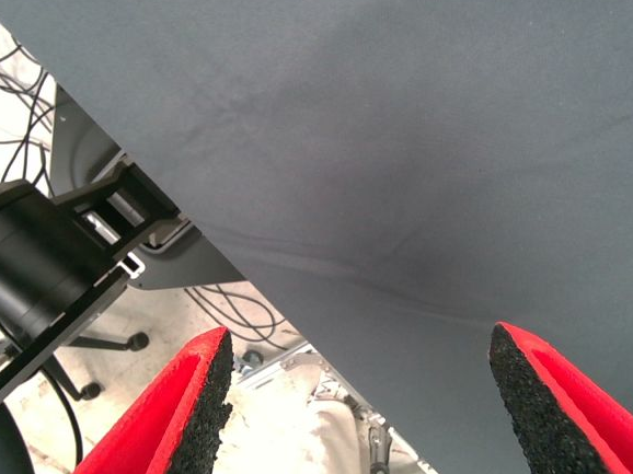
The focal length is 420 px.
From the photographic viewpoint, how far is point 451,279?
0.778 ft

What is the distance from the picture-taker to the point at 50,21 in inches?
8.07

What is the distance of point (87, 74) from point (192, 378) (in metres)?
0.20

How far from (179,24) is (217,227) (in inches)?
4.13

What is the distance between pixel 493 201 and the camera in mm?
215

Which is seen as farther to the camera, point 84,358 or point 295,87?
point 84,358

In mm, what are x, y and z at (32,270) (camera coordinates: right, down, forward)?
(-299, 36, 444)

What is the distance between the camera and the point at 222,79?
20.6 cm

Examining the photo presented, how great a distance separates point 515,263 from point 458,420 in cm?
12.2

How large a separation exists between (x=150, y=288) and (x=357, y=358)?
2.751ft

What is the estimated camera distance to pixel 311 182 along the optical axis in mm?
224

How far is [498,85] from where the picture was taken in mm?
191

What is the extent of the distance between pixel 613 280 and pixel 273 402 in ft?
4.98

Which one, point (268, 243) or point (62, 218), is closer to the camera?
point (268, 243)

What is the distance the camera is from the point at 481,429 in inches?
11.08

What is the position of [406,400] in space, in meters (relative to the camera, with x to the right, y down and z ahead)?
(0.060, 0.108, 0.279)

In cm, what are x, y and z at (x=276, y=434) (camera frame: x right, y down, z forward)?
(-15.7, 77.5, 165.2)

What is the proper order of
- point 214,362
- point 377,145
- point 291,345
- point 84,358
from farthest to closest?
point 84,358 > point 291,345 > point 377,145 > point 214,362

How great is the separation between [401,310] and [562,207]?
4.03 inches

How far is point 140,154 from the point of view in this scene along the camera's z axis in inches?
9.04

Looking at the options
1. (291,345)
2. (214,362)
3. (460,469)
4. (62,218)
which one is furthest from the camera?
(291,345)

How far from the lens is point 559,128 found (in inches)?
7.69

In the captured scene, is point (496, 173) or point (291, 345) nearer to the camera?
point (496, 173)
